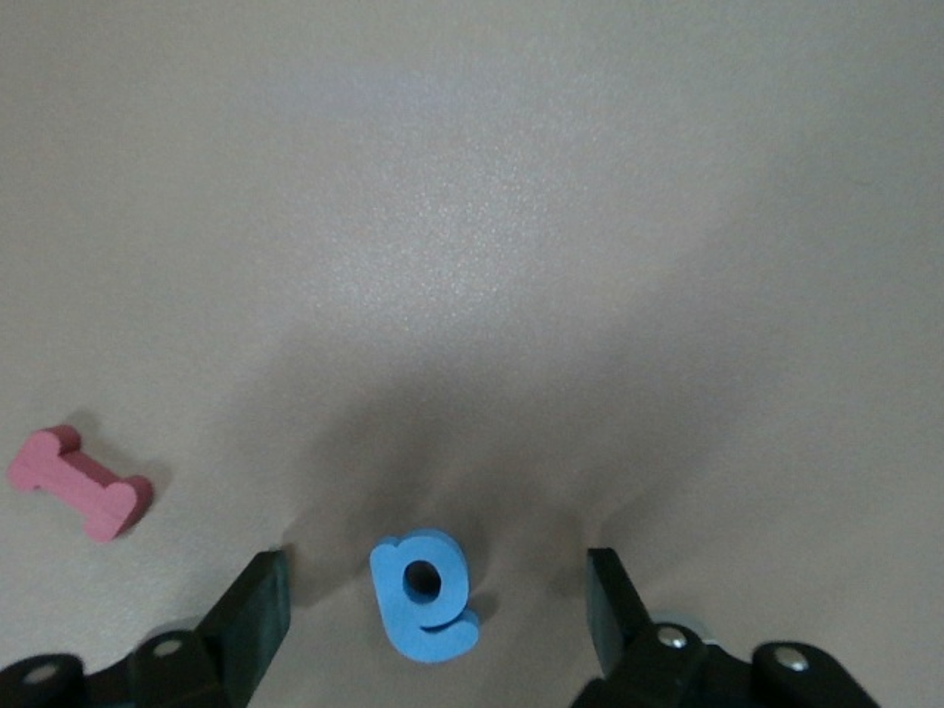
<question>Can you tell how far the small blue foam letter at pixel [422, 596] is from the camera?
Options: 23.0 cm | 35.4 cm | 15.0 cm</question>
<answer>15.0 cm</answer>
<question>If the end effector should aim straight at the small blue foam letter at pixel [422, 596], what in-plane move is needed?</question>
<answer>left by 0.3 cm, down by 0.2 cm</answer>
